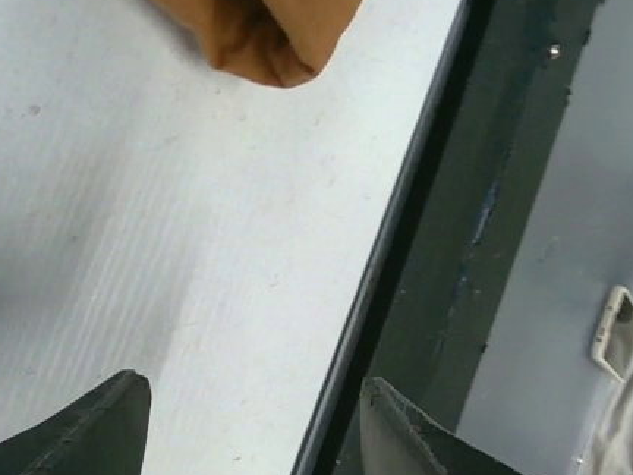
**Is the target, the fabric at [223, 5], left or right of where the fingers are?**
left

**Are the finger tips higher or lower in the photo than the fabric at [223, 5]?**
lower

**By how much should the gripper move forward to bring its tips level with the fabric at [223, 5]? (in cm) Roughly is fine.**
10

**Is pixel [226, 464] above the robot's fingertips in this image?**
no

